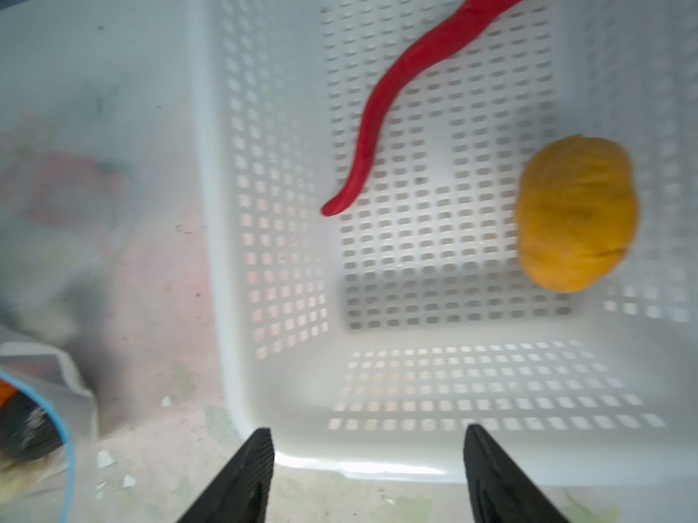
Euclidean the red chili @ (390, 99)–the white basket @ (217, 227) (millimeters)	159
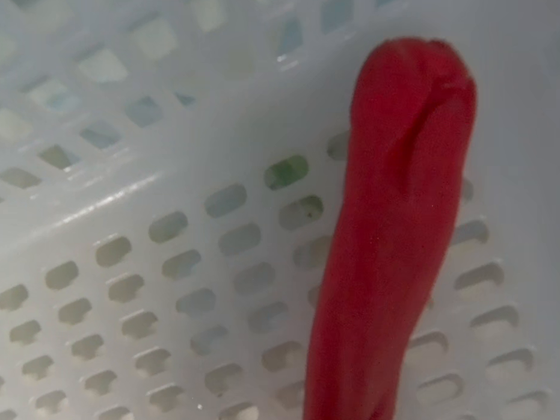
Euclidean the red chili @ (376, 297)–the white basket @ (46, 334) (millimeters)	91
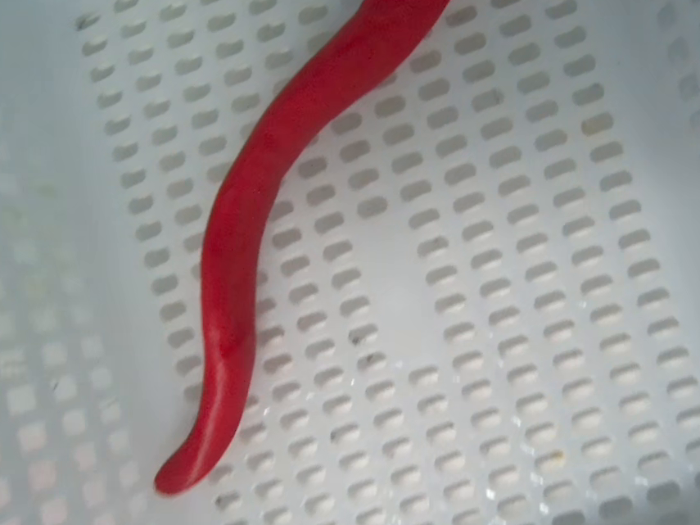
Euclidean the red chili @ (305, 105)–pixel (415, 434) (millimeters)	109
